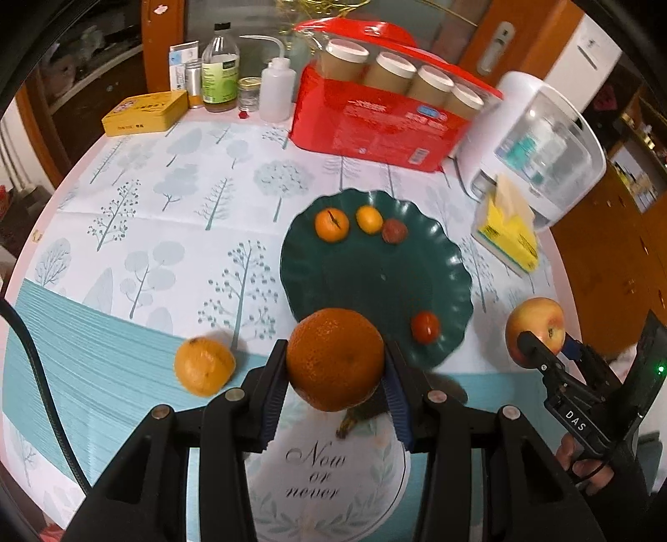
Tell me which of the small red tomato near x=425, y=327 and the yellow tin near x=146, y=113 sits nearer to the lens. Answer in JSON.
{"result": "small red tomato"}
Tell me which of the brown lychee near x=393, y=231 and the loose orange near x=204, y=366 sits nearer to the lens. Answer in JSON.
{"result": "loose orange"}
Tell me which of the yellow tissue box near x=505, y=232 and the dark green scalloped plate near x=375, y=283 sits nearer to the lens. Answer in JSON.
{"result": "dark green scalloped plate"}
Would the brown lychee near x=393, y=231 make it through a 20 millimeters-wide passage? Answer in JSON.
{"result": false}
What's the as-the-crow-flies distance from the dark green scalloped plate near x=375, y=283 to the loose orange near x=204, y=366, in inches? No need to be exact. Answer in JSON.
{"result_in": 8}
